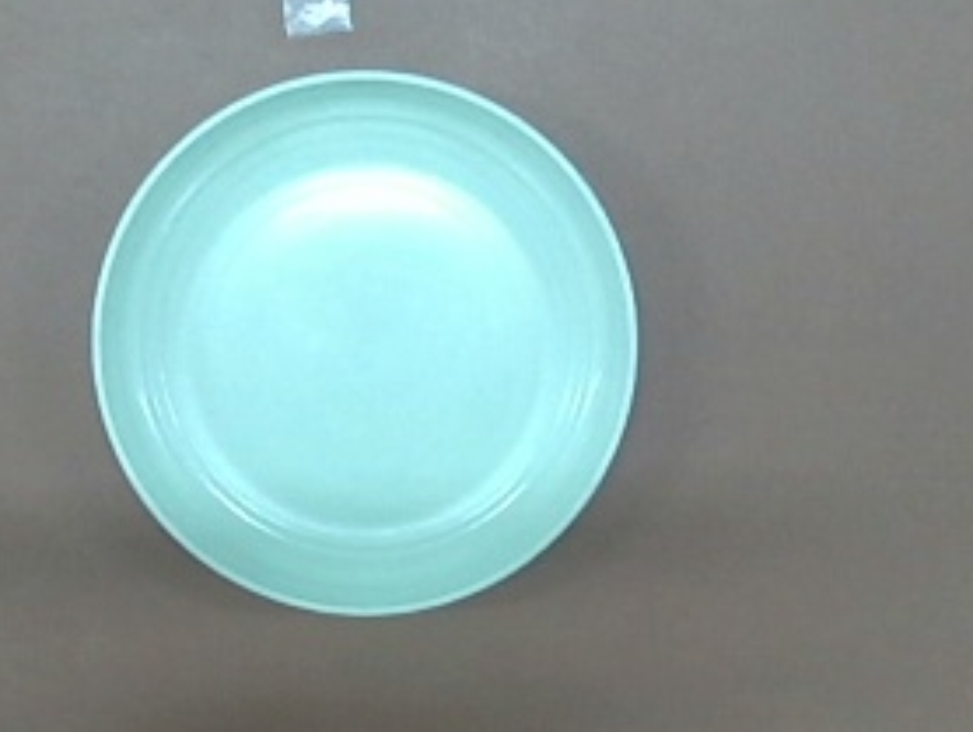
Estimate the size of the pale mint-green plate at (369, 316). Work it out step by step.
Real size ≈ 19.7 cm
Edges: (94, 318), (635, 368)
Size in the image = √((635 - 94)² + (368 - 318)²) = 543 px
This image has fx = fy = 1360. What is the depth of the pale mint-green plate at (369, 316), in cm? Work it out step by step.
Depth = focal length × real size / size in the image = 1360 × 19.7 / 543 = 49.3 cm
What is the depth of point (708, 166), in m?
0.505
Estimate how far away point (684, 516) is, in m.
0.531
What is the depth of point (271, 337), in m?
0.510
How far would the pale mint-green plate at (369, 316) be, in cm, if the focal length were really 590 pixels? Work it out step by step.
Depth = focal length × real size / size in the image = 590 × 19.7 / 543 = 21.4 cm
